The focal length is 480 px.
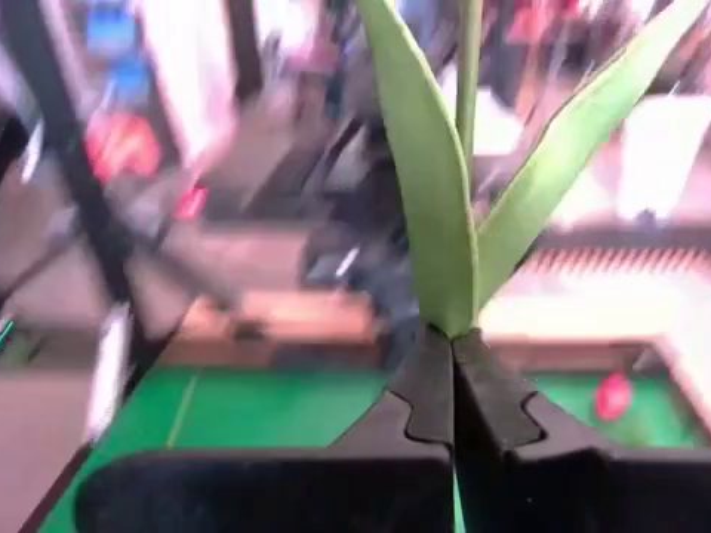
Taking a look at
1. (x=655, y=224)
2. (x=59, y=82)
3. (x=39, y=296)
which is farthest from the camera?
(x=655, y=224)

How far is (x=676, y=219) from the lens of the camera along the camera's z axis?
310.8 cm

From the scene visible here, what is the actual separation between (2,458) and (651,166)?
3.482 meters

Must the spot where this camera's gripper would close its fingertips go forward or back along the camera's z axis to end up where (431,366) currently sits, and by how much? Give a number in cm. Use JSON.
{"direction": "back", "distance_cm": 2.5}

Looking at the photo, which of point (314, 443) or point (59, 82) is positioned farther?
point (314, 443)

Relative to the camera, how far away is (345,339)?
0.737 m

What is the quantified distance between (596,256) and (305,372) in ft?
8.255

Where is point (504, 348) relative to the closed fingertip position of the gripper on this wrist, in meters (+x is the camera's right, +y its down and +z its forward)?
(0.204, 0.105, 0.596)

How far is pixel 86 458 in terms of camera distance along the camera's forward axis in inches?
23.24

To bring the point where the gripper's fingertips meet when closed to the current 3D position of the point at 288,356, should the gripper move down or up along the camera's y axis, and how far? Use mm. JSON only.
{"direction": "down", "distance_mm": 112}

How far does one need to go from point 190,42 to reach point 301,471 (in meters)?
3.822

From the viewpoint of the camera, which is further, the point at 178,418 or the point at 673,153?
the point at 673,153

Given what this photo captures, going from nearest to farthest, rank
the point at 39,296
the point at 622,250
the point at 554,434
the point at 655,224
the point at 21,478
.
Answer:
the point at 554,434 < the point at 21,478 < the point at 39,296 < the point at 622,250 < the point at 655,224

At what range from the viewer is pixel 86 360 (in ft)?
2.406

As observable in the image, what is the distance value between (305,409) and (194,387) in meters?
0.166

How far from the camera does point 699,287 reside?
2414 mm

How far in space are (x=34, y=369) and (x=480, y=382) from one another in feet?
2.722

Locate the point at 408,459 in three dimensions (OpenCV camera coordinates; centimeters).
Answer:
(0.4, 1.4, 3.5)

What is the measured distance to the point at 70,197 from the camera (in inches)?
22.16

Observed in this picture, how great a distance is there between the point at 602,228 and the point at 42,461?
3195 mm

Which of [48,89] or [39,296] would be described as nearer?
[48,89]

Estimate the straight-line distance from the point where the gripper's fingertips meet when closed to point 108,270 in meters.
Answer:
0.600

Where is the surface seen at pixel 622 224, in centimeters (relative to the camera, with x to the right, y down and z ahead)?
(181.7, -28.6, 308.3)

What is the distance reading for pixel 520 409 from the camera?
0.065 metres

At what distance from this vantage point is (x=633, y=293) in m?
2.404

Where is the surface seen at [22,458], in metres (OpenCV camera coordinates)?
(-0.389, 0.226, 0.596)

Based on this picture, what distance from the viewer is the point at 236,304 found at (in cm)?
68.1
